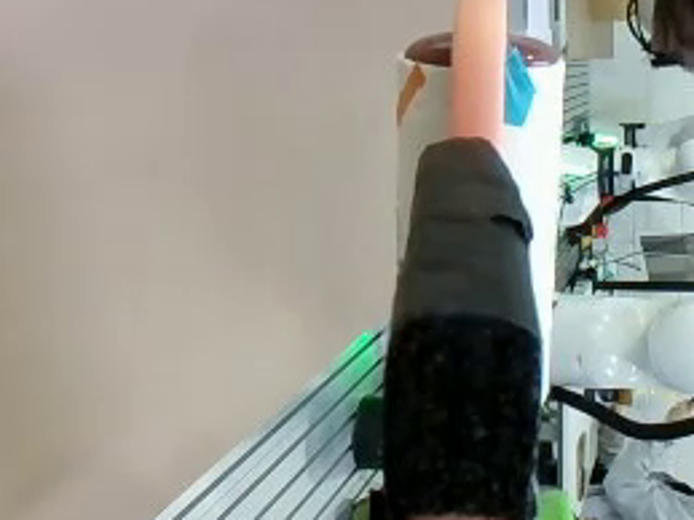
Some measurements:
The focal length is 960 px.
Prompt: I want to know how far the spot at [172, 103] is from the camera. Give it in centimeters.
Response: 37.8

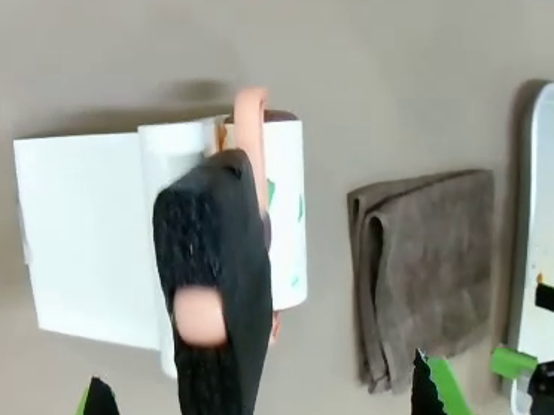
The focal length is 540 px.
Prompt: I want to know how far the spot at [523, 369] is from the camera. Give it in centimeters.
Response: 33.1

